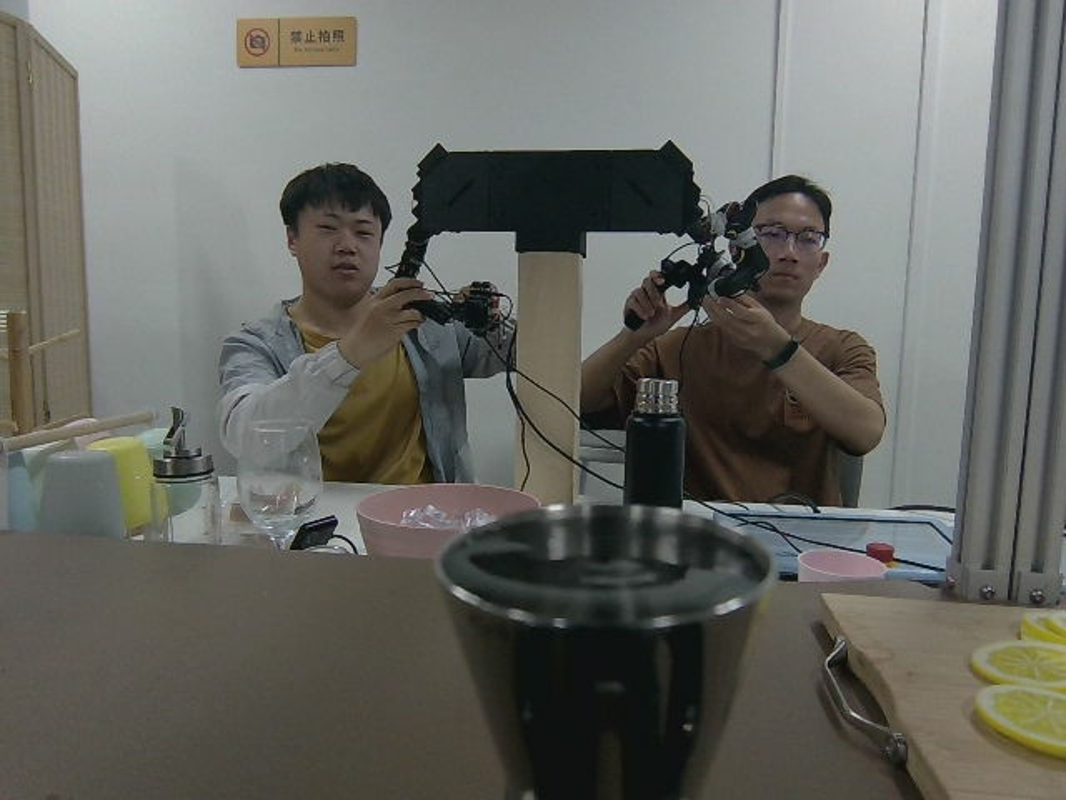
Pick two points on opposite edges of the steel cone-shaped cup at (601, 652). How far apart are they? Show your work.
True span ≈ 7.3 cm
Endpoints: (465, 652), (742, 652)
Span in the image = 742 - 465 = 277 px
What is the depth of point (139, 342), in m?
2.625
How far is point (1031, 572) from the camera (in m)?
0.530
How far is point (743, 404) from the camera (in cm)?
154.5
